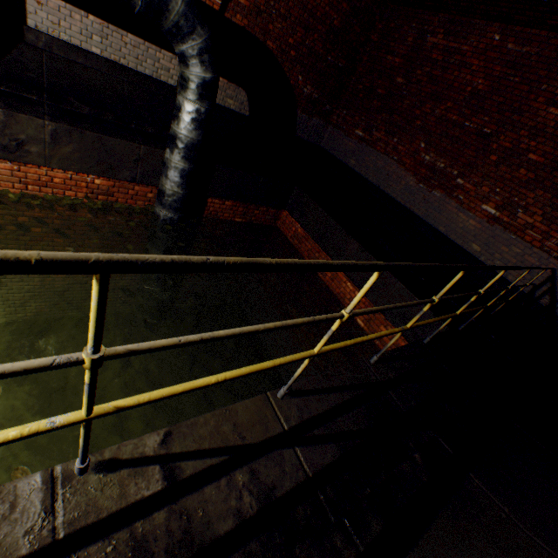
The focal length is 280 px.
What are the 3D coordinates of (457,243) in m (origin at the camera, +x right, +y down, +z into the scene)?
(4.03, -0.80, 6.31)

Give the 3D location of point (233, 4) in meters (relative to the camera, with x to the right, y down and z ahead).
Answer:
(-0.96, -5.74, 5.84)

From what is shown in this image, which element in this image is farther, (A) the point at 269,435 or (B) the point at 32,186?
(B) the point at 32,186

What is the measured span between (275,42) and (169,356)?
27.0 feet

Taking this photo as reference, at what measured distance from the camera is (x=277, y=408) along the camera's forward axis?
205 centimetres

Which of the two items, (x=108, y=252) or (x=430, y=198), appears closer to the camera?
(x=108, y=252)

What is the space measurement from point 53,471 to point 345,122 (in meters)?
9.76

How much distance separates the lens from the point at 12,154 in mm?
4008

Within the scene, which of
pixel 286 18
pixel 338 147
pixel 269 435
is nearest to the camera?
pixel 269 435

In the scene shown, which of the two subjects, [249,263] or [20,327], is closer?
[249,263]

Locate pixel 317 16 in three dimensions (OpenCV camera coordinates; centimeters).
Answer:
(94, -634, 673)

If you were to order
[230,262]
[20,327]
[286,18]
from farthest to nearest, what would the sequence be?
[286,18], [20,327], [230,262]

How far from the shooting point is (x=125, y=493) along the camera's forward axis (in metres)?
1.36

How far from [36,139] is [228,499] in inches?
204

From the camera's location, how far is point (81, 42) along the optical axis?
203 inches

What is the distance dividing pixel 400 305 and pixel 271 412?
1.22m

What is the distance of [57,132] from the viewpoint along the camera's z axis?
4082 mm

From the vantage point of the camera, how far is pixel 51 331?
6.23m

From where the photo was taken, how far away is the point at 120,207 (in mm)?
5320

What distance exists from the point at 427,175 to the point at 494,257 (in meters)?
2.45

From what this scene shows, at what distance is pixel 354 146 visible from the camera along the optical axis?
8.36 meters

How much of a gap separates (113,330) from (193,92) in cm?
564

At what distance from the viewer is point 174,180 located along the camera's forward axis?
505cm
